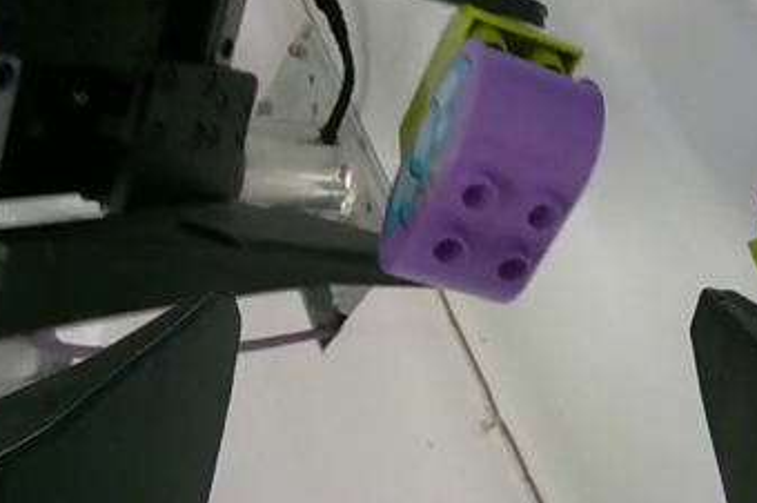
Compared with panning right, does panning the camera left carry more or less chance of the purple brick at pixel (497, 168) blocking the middle of the view? Return JSON.
=> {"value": "less"}
After a pan to centre the purple brick at pixel (497, 168) that stops halfway, on which side of centre does the purple brick at pixel (497, 168) remain, right or left? Return JSON.
=> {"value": "right"}
